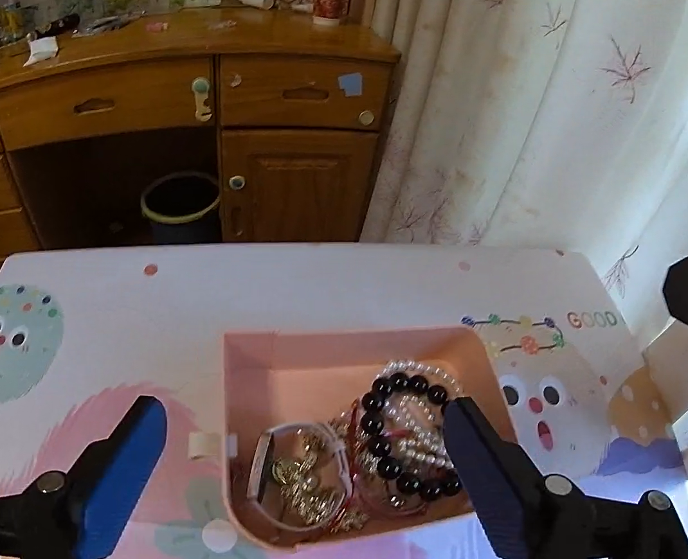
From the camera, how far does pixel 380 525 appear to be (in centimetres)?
20.8

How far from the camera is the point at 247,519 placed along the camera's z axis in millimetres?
185

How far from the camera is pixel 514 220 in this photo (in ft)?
1.404

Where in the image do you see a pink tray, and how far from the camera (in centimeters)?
(303, 382), 26.9 centimeters

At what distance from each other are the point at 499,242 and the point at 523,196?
0.069 metres

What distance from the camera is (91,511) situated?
0.058 m

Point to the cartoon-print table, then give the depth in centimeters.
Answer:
[78,376], 23.7 centimeters

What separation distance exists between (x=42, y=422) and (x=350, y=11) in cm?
112.3

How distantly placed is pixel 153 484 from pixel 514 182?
0.442 m

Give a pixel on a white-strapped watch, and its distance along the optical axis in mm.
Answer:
[267, 466], 206 mm

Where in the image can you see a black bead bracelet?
[393,440]

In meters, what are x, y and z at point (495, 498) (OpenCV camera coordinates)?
(0.037, 0.050, 0.077)

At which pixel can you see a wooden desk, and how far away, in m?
(148, 99), 0.627 m

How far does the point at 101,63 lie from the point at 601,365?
0.861 m

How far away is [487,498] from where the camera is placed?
0.264 feet

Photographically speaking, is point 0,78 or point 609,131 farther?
point 0,78

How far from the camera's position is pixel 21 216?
713 mm

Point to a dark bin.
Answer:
[181,205]

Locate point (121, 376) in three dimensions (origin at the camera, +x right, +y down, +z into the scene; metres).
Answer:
(-0.158, 0.069, 0.245)

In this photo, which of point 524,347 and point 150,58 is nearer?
point 524,347

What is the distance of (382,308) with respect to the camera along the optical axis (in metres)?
0.329

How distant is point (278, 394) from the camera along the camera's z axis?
0.258 meters

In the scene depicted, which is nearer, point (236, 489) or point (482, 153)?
point (236, 489)
